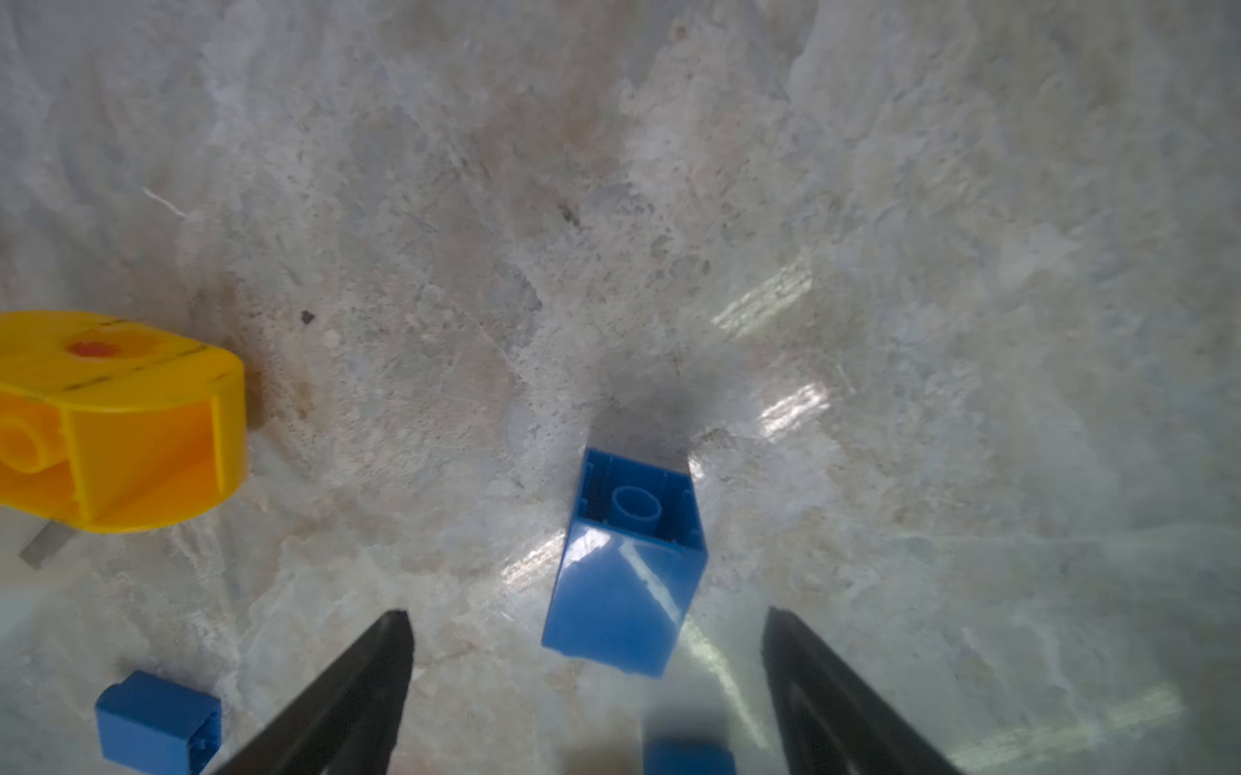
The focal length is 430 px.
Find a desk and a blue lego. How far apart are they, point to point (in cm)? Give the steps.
Desk: at (470, 201), depth ≈ 10.7 cm
Blue lego: at (624, 589), depth ≈ 10.4 cm
Gap across the image ≈ 9.6 cm
Depth gap = 10.7 − 10.4 = 0.3 cm
Distance = √(gap across the image² + depth gap²) = √(9.6² + 0.3²) = 9.6 cm
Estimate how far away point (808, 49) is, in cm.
9.0
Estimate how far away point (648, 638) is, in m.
0.11
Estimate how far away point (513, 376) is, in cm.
12.1
